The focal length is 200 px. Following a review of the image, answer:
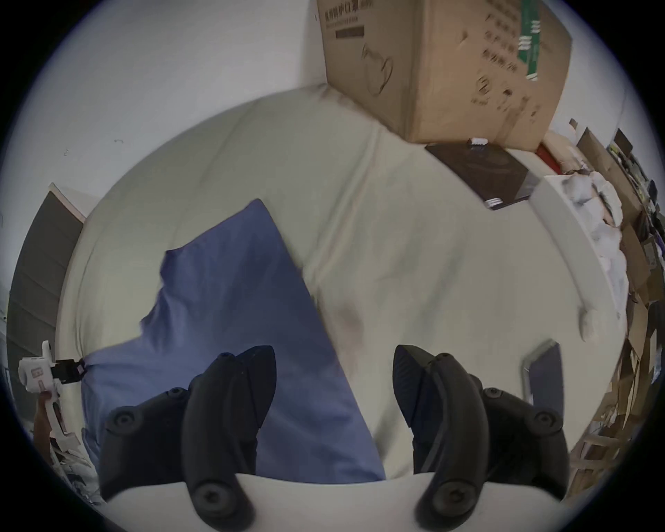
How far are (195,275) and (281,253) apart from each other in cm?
11.0

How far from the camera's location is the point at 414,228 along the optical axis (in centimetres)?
20.0

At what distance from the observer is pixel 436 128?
0.264m

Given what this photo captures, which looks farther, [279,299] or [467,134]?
[467,134]

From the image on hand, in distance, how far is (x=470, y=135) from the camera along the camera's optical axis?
0.279 m

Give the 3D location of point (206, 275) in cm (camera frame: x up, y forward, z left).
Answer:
(-1.1, 19.3, 14.3)

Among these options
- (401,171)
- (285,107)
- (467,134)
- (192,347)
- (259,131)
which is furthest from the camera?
(285,107)

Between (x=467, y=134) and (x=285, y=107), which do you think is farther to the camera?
(x=285, y=107)

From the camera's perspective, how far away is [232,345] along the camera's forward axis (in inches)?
6.22

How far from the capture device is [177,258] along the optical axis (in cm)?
20.9

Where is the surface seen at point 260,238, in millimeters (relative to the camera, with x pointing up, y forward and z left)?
(32, 209, 80)

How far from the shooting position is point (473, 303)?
15.7cm

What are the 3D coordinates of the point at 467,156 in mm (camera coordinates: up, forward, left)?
(196, 262, -240)

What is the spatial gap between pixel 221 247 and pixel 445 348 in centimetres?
25.6

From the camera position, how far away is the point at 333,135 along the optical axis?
0.999ft

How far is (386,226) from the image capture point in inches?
7.98

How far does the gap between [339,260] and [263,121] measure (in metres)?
0.443

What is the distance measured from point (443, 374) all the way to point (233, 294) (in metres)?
0.186

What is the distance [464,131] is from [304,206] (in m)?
0.355

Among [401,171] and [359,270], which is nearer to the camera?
[359,270]

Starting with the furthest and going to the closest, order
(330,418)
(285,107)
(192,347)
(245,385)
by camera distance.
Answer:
1. (285,107)
2. (192,347)
3. (330,418)
4. (245,385)

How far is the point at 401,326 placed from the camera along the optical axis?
0.156 m

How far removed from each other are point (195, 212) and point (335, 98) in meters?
0.486
